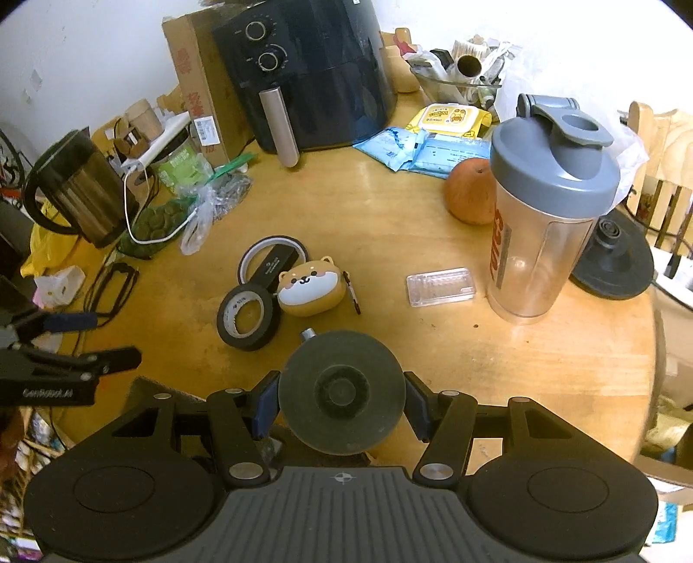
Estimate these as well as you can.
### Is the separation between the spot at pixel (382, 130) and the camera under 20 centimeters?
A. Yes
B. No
B

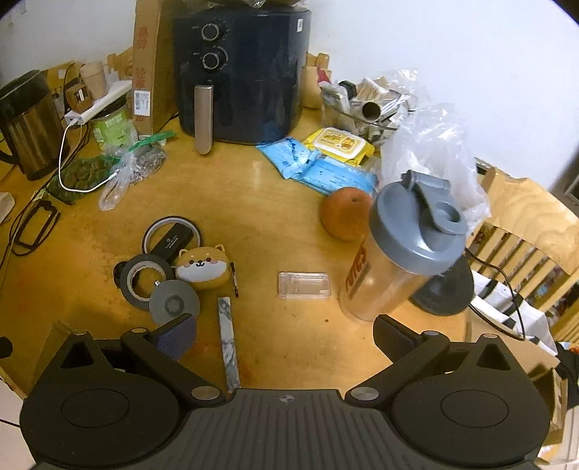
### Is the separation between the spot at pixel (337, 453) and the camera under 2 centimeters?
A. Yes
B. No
B

